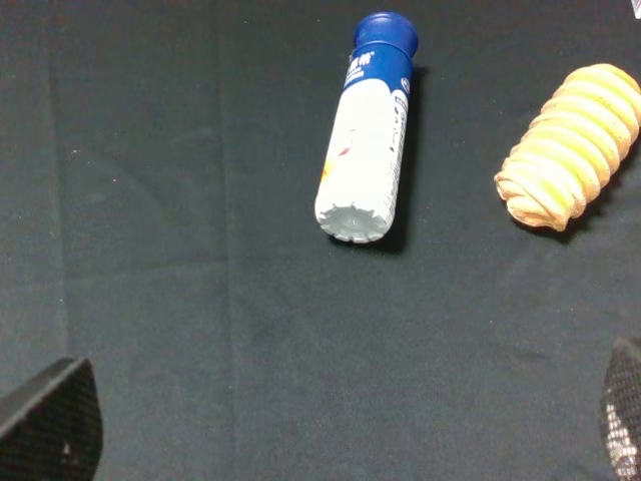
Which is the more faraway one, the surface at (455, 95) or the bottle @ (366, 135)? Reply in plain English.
Of the two, the surface at (455, 95) and the bottle @ (366, 135), the farther is the surface at (455, 95).

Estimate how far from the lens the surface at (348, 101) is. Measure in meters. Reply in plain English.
From the viewpoint of this photo, the surface at (348, 101) is 0.417 meters away.

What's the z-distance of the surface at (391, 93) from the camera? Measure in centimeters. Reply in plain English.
The camera sees the surface at (391, 93) at a depth of 41.6 centimeters.

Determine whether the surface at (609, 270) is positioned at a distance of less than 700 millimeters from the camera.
yes

